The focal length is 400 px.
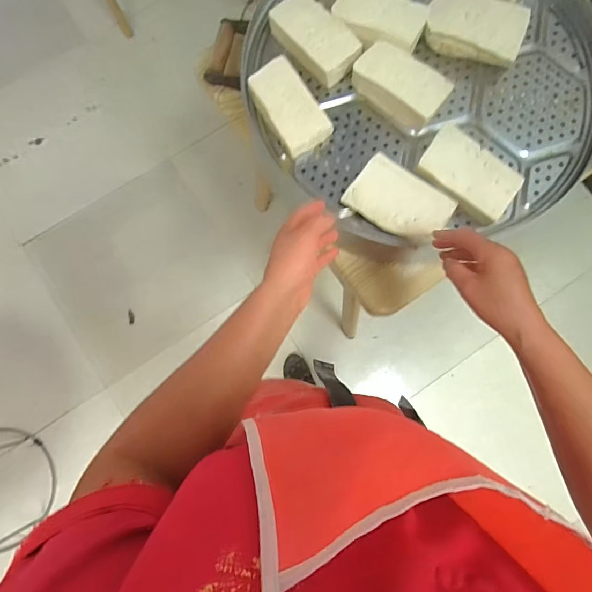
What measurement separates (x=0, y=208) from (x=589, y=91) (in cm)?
172.8

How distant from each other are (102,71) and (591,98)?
160.8 centimetres

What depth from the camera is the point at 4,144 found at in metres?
1.459

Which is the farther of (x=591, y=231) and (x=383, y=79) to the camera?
(x=591, y=231)

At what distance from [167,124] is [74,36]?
1.463 ft

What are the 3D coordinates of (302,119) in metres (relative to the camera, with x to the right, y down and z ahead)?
(0.009, -0.259, 0.586)

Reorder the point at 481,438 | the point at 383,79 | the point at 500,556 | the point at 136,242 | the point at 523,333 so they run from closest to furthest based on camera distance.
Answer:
1. the point at 500,556
2. the point at 523,333
3. the point at 383,79
4. the point at 481,438
5. the point at 136,242

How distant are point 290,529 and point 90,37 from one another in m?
1.869

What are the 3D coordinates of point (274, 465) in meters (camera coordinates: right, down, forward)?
(-0.012, 0.096, 0.226)

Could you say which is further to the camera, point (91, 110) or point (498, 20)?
point (91, 110)

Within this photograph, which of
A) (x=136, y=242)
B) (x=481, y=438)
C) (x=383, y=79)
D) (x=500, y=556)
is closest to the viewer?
(x=500, y=556)

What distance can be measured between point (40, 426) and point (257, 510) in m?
1.431

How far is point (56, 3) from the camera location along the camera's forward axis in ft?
4.932

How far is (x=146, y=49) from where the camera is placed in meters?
1.557

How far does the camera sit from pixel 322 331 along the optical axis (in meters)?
1.343

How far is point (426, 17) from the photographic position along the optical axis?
1.943 ft

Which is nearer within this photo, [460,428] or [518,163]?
[518,163]

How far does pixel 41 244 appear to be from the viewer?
1.361 metres

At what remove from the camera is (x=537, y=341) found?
368 millimetres

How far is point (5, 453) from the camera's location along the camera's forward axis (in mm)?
1252

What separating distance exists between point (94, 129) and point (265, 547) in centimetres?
172.5

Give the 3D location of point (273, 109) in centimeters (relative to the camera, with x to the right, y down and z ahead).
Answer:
(-3.3, -27.3, 58.4)

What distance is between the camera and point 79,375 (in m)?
1.358
